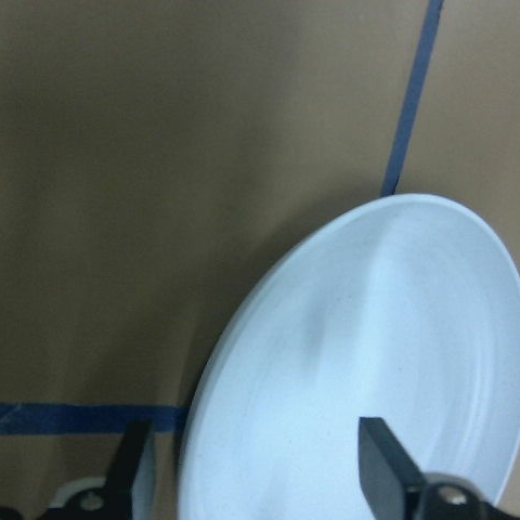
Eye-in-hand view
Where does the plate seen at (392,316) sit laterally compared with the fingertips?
6.8 centimeters right.
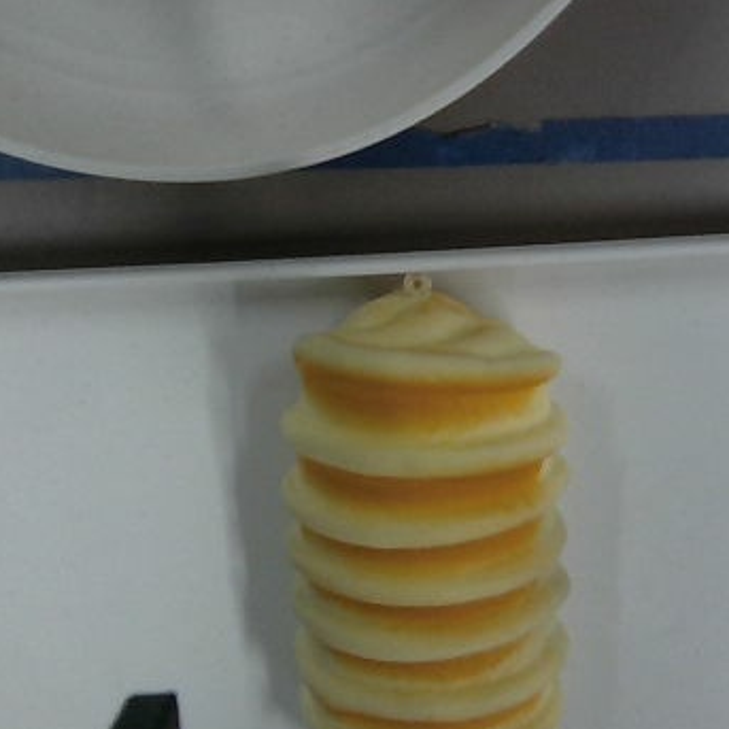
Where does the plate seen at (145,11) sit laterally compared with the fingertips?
6.4 centimeters left.
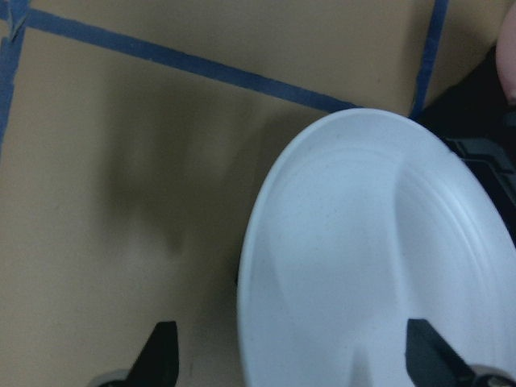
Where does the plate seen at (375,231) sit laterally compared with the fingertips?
5.2 centimeters right.
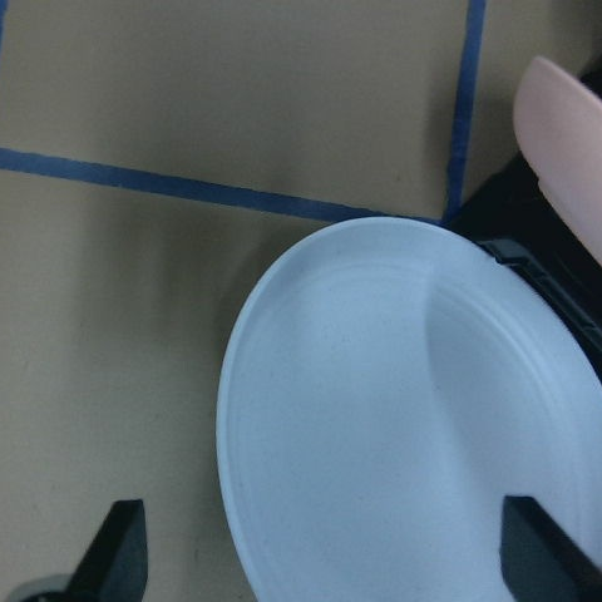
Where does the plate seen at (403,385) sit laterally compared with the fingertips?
4.6 centimeters right.
